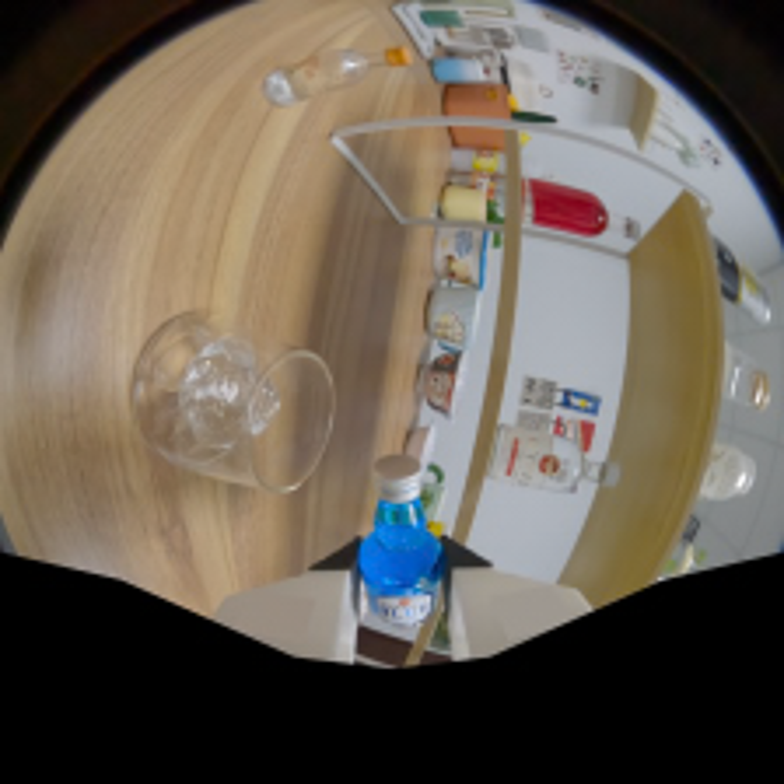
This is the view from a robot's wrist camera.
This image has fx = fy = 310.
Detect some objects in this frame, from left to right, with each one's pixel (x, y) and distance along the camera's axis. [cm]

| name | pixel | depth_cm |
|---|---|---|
| clear drinking glass | [218, 404] | 10.3 |
| decorated ceramic mug | [421, 442] | 61.2 |
| decorated ceramic mug | [442, 379] | 55.6 |
| decorated ceramic mug | [453, 313] | 55.0 |
| yellow cup | [456, 201] | 52.8 |
| decorated ceramic mug | [460, 253] | 52.2 |
| wooden shelf | [512, 218] | 15.2 |
| clear liquor bottle | [540, 460] | 17.2 |
| red bottle | [554, 208] | 15.9 |

